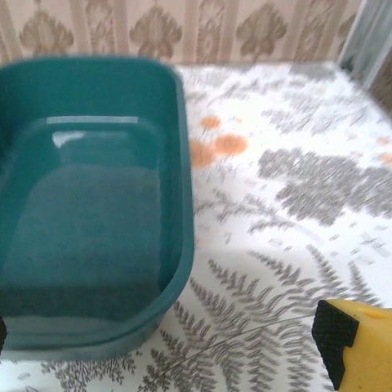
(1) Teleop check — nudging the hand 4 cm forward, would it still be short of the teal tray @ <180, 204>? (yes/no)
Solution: yes
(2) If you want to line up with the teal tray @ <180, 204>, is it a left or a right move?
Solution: right
